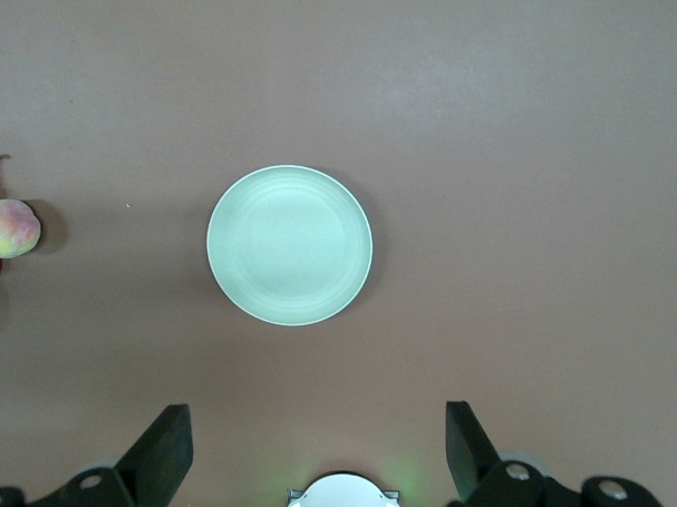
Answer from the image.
| the peach seen at x=10, y=230 depth from viewpoint | 56 cm |
| depth to the green plate seen at x=290, y=245 | 61 cm |
| range to the point at x=626, y=324 | 62 cm |
| depth to the point at x=541, y=324 | 63 cm |
| depth at the point at x=607, y=303 | 62 cm |
